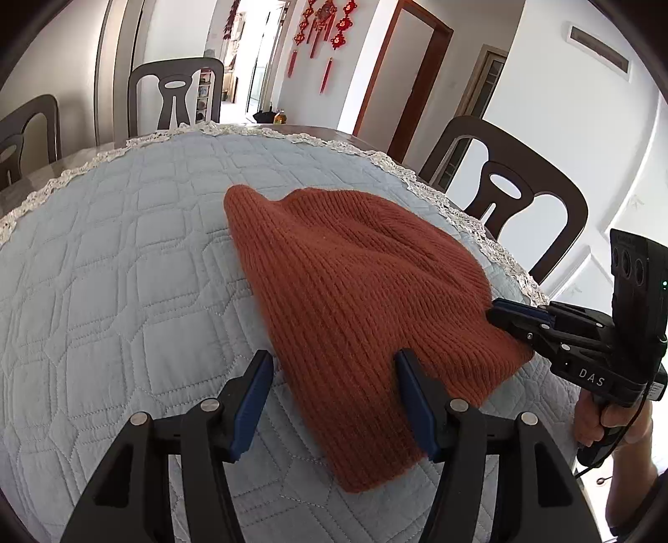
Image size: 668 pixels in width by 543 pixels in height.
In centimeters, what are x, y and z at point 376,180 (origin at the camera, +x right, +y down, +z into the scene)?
(6.8, -15.5, 35.1)

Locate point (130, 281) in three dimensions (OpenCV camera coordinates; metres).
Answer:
(-0.139, -0.003, 0.139)

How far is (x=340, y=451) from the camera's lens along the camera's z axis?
0.09 m

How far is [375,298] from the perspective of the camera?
129 millimetres

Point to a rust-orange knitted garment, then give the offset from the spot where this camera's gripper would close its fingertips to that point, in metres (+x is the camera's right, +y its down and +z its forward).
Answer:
(355, 284), offset (0.013, -0.036, -0.002)

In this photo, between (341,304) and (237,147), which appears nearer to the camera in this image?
(341,304)

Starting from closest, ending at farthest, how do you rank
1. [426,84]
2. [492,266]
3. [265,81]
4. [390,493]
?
[390,493]
[492,266]
[426,84]
[265,81]

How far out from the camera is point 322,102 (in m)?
2.10

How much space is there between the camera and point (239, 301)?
0.509 feet

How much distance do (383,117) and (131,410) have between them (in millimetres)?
3001

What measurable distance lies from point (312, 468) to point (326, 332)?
68 millimetres

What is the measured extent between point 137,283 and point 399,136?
315.8 cm

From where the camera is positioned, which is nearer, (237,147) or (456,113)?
(237,147)

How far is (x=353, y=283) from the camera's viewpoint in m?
0.13

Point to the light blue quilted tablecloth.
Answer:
(125, 293)

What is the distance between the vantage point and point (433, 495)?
9.8 cm

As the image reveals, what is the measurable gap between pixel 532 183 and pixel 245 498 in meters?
0.64

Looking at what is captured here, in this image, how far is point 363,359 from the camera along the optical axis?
0.355ft

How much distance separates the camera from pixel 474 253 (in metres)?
0.28
